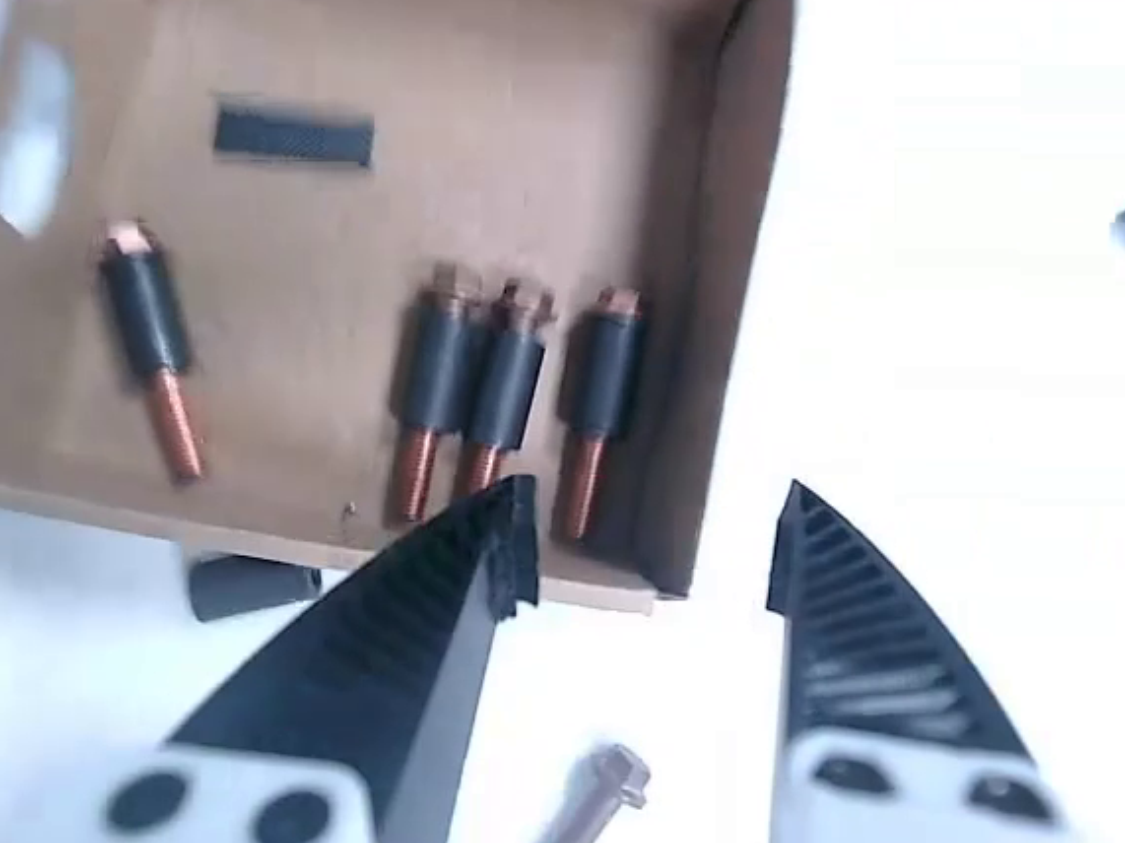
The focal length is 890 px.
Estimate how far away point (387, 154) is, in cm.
27.5
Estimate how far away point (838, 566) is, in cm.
11.2
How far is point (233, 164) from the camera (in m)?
0.27
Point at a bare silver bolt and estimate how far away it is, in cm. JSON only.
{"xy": [603, 794], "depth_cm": 25.2}
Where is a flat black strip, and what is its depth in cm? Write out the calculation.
Location: (292, 134)
Endpoints: (216, 128), (373, 144)
Apparent size = √((373 − 216)² + (144 − 128)²) = 158 px
True size ≈ 4.7 cm
Depth = focal length × true size / apparent size = 890 × 4.7 / 158 = 26.5 cm
